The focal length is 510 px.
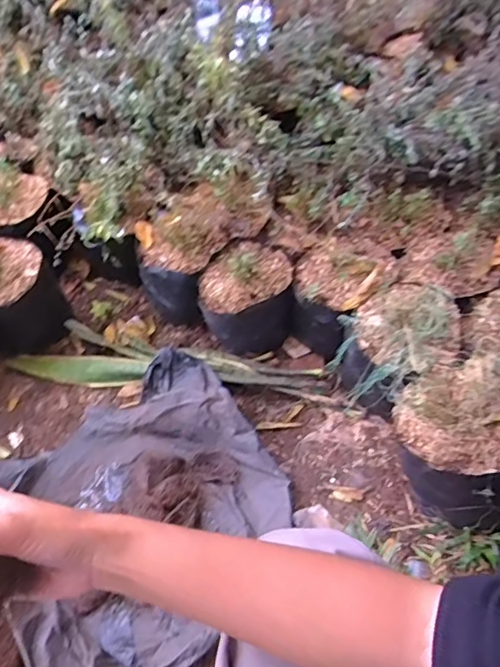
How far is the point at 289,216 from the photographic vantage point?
0.888 m

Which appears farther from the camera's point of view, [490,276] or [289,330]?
[289,330]

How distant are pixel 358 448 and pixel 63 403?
0.516 metres

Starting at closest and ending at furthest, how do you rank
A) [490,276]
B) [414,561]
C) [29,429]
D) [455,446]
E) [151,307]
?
[455,446], [414,561], [490,276], [29,429], [151,307]

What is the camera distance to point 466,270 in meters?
0.783

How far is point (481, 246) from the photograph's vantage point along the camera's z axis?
2.635 feet

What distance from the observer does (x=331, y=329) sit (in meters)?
0.787

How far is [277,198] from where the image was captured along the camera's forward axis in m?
0.894

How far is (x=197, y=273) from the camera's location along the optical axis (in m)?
0.859

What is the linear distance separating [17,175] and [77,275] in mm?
214

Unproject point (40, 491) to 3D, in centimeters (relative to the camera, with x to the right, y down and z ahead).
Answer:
(-33.2, 25.0, 78.4)

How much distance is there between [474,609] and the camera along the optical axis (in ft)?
0.980

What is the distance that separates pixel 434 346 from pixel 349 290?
0.154 metres

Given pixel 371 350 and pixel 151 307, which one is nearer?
pixel 371 350

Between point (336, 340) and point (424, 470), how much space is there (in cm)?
25.2

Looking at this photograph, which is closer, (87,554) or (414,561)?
(87,554)

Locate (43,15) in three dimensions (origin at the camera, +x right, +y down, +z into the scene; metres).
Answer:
(-0.430, -0.662, 1.040)

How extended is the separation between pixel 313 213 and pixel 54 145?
0.484 meters

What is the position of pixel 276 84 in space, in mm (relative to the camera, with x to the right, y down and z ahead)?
(47, -457, 943)

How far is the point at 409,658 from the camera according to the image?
1.024 feet

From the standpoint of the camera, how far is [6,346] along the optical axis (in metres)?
0.920

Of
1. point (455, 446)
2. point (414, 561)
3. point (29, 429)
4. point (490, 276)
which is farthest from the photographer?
point (29, 429)

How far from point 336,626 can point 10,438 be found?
2.366 ft
